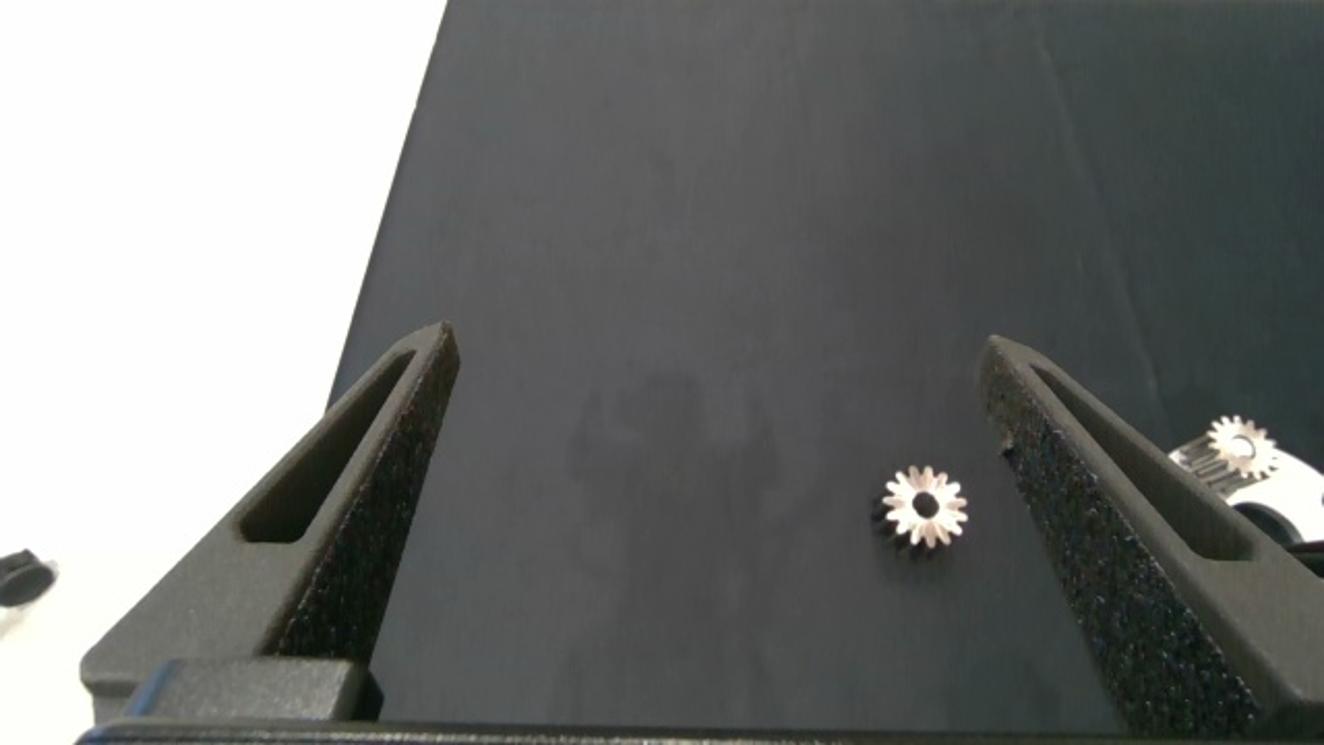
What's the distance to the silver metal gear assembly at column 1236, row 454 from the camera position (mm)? about 426 mm
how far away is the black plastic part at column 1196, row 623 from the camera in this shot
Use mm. about 72 mm
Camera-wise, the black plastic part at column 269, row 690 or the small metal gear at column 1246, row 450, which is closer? the black plastic part
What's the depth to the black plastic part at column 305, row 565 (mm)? about 73 mm
